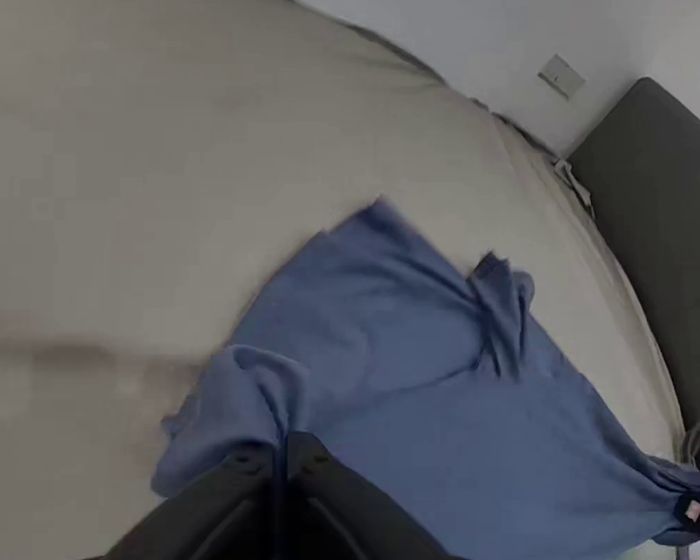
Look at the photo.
point (184, 97) range from camera = 42.0 centimetres
point (57, 327) range from camera = 20.8 centimetres
point (490, 366) range from camera = 42.6 centimetres
point (526, 166) range from camera = 102.5 centimetres
